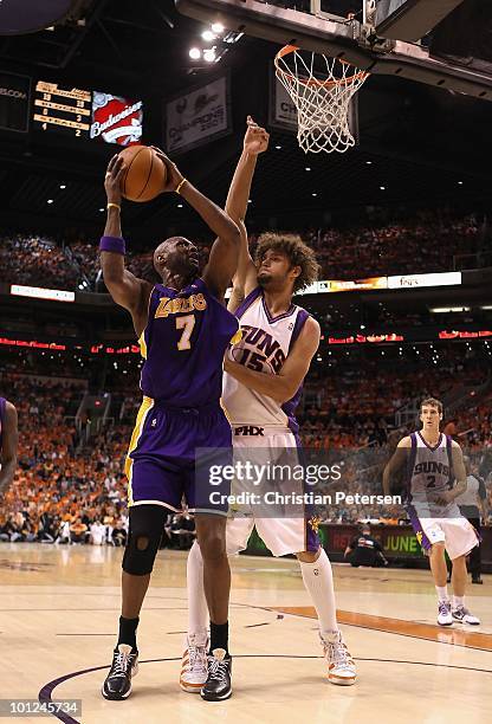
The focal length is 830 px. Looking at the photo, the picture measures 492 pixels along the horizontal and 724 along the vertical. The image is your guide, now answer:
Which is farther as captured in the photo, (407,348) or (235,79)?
(407,348)

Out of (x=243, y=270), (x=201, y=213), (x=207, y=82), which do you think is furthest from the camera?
(x=207, y=82)

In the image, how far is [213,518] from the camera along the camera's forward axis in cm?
370

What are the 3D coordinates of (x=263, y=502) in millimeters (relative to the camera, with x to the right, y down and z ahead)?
(84, 690, 4070)

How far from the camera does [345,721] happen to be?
3.16 metres

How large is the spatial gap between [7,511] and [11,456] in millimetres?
17208

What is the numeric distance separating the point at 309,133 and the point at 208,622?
814cm

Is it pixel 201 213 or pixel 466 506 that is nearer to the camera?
pixel 201 213

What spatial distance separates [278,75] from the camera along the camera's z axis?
391 inches

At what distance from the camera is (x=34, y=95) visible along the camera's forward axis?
20656mm

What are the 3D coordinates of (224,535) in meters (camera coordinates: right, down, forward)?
(-0.10, 0.79, 3.76)

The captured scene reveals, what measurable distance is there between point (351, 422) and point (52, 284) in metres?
11.4

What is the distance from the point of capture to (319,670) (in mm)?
4336

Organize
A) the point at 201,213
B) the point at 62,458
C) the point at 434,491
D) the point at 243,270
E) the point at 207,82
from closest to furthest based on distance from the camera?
the point at 201,213 < the point at 243,270 < the point at 434,491 < the point at 207,82 < the point at 62,458

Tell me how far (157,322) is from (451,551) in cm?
453

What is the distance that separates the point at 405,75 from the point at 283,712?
531 cm

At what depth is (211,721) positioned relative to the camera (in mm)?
3113

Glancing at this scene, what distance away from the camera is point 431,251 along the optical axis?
25422 mm

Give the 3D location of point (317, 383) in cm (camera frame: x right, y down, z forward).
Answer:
(242, 74, 2791)

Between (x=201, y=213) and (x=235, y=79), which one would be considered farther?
(x=235, y=79)

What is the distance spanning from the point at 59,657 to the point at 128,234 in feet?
86.5

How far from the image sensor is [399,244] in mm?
26016

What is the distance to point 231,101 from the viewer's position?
1920cm
